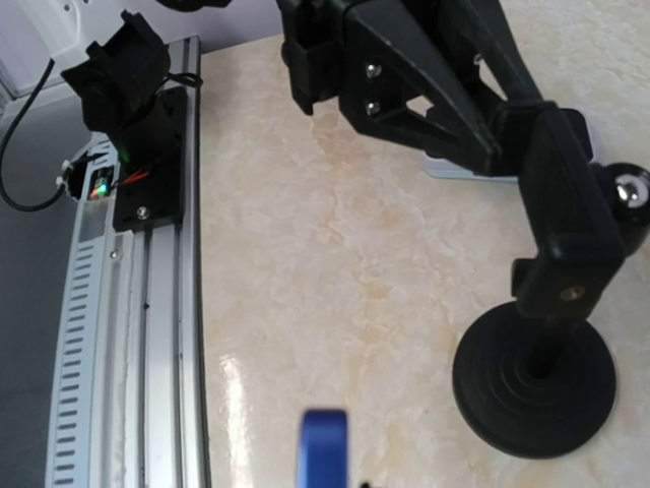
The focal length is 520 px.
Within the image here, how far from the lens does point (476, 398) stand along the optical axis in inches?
12.73

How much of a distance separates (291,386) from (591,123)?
0.368 meters

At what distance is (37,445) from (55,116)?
425mm

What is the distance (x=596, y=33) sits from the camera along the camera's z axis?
1.750 ft

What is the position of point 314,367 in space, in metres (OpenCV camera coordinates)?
(-0.004, 0.089, 0.372)

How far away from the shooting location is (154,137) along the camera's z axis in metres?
0.484

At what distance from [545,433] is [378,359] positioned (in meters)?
0.126

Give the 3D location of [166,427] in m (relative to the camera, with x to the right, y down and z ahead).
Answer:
(-0.113, 0.135, 0.362)

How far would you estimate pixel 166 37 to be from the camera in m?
0.661

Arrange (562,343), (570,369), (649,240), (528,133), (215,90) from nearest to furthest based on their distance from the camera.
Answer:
(528,133)
(562,343)
(570,369)
(649,240)
(215,90)

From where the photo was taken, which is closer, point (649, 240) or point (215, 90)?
point (649, 240)

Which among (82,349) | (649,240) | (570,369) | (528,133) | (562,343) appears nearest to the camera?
(528,133)

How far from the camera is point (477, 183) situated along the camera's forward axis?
1.443 ft

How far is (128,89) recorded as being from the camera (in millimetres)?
409

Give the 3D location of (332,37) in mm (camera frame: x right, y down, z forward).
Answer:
(5, -86, 207)

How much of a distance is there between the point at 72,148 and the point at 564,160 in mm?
560

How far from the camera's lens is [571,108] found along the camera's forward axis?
473mm

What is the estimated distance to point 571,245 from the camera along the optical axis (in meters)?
0.137

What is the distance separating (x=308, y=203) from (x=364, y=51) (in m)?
0.263

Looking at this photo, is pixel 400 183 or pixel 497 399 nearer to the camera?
pixel 497 399

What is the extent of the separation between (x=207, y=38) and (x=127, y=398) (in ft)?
1.614

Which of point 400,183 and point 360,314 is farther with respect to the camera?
point 400,183

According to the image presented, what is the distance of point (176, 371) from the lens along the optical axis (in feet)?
1.273
